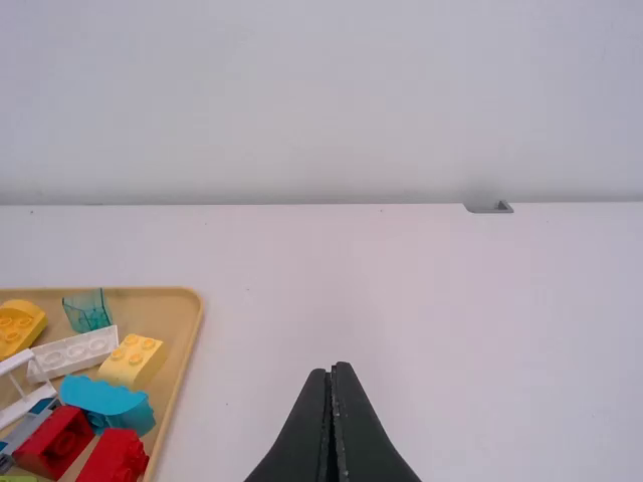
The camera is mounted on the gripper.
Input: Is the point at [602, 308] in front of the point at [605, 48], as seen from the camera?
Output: Yep
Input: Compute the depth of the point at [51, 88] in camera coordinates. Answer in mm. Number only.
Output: 487
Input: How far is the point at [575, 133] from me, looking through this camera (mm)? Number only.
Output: 551
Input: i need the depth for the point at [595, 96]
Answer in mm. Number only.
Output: 524
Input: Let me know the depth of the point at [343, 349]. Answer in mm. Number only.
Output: 342
